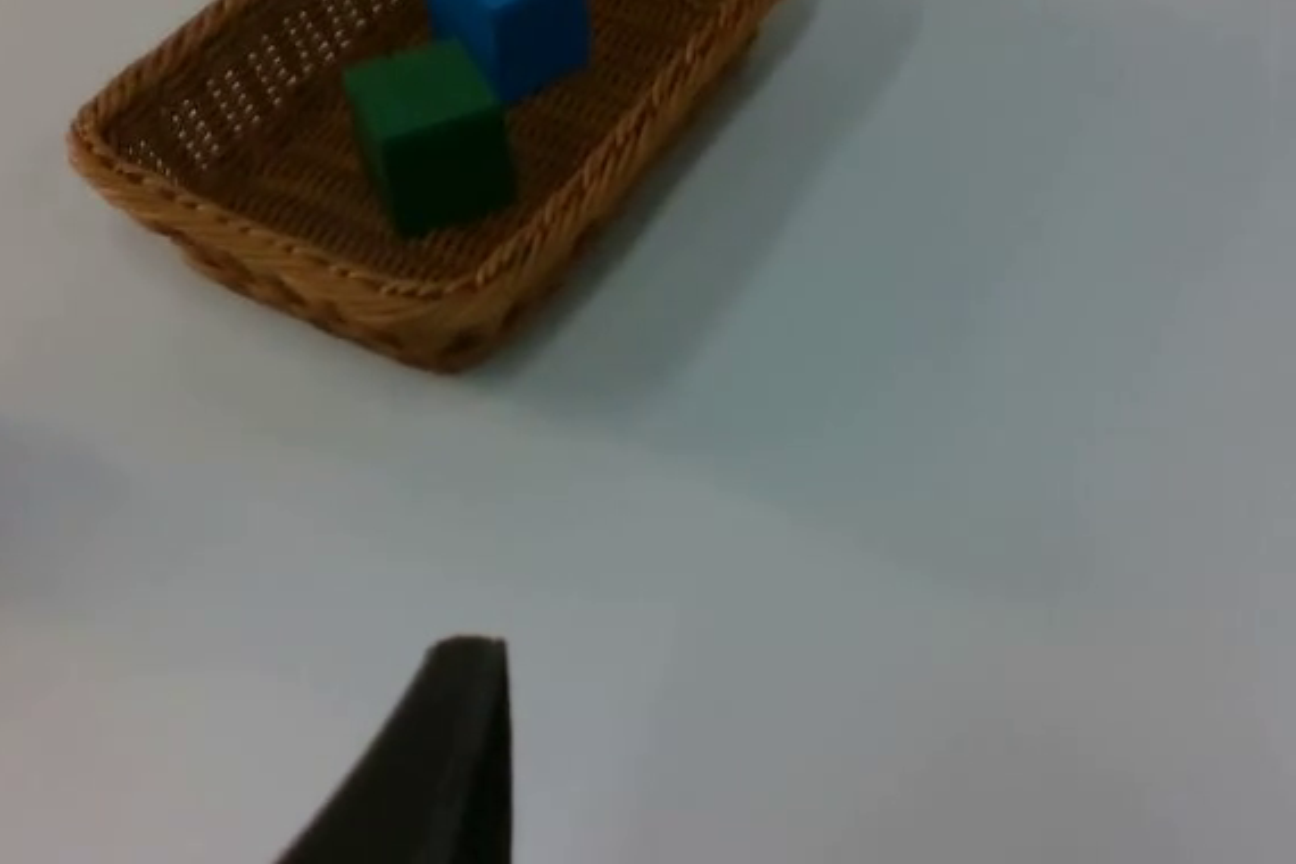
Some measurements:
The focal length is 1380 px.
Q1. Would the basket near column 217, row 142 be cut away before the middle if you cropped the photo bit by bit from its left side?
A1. yes

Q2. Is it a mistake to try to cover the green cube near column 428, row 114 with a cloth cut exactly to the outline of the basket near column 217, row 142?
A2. no

